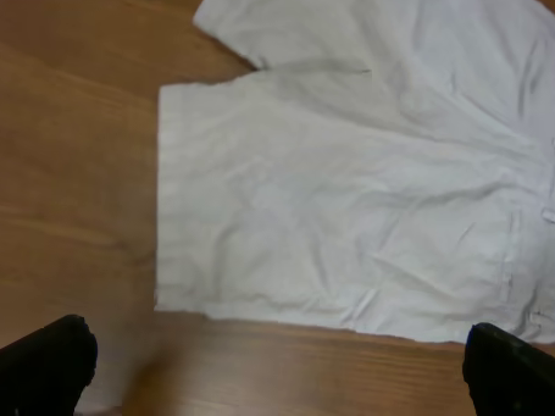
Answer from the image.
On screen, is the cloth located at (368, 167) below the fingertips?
No.
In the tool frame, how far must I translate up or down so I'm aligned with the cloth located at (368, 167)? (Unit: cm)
Down: 11.5 cm.
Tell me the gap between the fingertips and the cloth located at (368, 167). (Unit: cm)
42.7 cm.
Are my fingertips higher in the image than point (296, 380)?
Yes.
